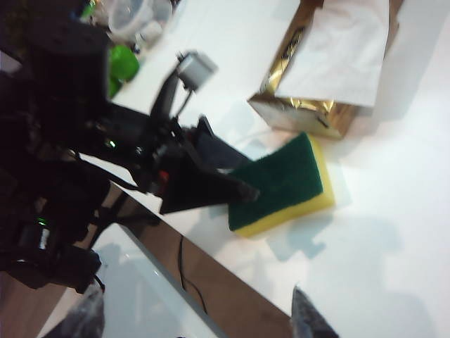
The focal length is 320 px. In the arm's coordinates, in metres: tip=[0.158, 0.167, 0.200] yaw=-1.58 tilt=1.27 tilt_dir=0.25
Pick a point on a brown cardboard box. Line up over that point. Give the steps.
Brown cardboard box: pixel (328, 117)
Spot straight below the gripper: below the image
Error right in the image ≈ 0.004 m
Error up in the image ≈ 0.177 m
Image right, in the arm's axes = (cos(yaw), sin(yaw)) = (cos(-1.58), sin(-1.58)) = (-0.009, -1.000)
Image up, in the arm's axes = (-sin(yaw), cos(yaw)) = (1.000, -0.009)
Move = error right × image right + error up × image up = 0.004 × (-0.009, -1.000) + 0.177 × (1.000, -0.009) = (0.177, -0.006) m
New position = tip + move = (0.158, 0.167) + (0.177, -0.006) = (0.335, 0.161) m
Length of the move = √(0.177² + (-0.006)²) = 0.177 m
Already lined up (within 0.02 m)? 0.177 ≥ 0.02, so no
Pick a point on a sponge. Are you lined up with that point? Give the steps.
Sponge: pixel (291, 179)
Spot straight below the gripper: below the image
Error right in the image ≈ -0.044 m
Error up in the image ≈ 0.139 m
Image right, in the arm's axes = (cos(yaw), sin(yaw)) = (cos(-1.58), sin(-1.58)) = (-0.009, -1.000)
Image up, in the arm's axes = (-sin(yaw), cos(yaw)) = (1.000, -0.009)
Move = error right × image right + error up × image up = -0.044 × (-0.009, -1.000) + 0.139 × (1.000, -0.009) = (0.139, 0.043) m
New position = tip + move = (0.158, 0.167) + (0.139, 0.043) = (0.297, 0.210) m
Length of the move = √(0.139² + 0.043²) = 0.145 m
Lined up (within 0.02 m)? 0.145 ≥ 0.02, so no
